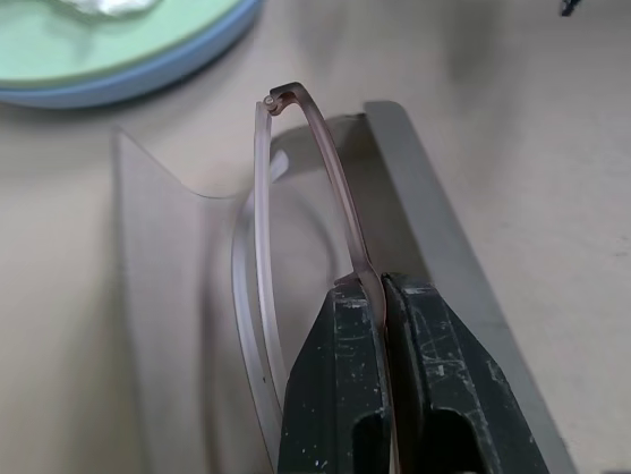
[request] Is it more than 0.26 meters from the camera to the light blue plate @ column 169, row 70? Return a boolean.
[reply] False
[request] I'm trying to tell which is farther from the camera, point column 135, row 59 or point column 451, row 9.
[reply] Of the pair point column 135, row 59 and point column 451, row 9, the one farther out is point column 451, row 9.
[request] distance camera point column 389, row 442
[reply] The distance from the camera to point column 389, row 442 is 0.063 meters.
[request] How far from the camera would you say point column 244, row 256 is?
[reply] From where the picture was taken, point column 244, row 256 is about 0.148 meters away.
